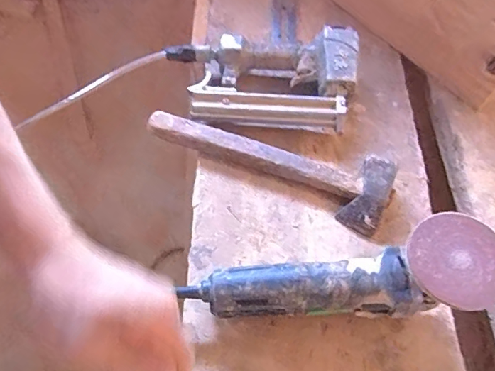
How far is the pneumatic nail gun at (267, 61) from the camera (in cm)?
62.0
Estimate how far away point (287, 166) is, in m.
0.550
